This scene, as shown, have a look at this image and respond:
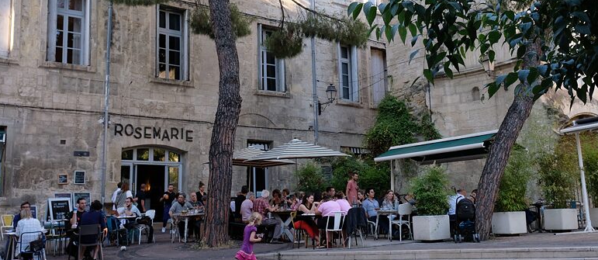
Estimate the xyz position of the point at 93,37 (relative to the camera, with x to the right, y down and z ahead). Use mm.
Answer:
(-4934, -2221, 14813)

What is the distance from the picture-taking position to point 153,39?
51.8 ft

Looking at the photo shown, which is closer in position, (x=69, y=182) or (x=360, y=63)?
(x=69, y=182)

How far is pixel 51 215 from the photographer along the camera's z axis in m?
12.8

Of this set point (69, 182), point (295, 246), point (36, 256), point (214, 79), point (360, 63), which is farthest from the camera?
point (360, 63)

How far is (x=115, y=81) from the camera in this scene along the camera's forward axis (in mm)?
14948

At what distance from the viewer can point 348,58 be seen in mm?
20006

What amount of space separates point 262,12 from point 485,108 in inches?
273

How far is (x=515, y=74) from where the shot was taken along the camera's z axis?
372cm

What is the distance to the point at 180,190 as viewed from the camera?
1576cm

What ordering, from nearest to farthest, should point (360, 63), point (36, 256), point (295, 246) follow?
1. point (36, 256)
2. point (295, 246)
3. point (360, 63)

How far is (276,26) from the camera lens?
18.0 meters

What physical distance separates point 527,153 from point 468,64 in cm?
574

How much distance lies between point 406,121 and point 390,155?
4288mm

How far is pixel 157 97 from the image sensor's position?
15528 millimetres

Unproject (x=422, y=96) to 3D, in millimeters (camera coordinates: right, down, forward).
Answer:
(3740, -1011, 18230)

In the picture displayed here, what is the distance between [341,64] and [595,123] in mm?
9781

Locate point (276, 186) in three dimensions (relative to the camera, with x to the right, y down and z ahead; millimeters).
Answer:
(-633, 1605, 17264)

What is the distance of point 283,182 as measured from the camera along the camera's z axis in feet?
57.0

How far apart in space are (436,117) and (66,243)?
415 inches

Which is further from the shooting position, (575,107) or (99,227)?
(575,107)

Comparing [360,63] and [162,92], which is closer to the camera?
[162,92]

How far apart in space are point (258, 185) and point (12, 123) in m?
6.63
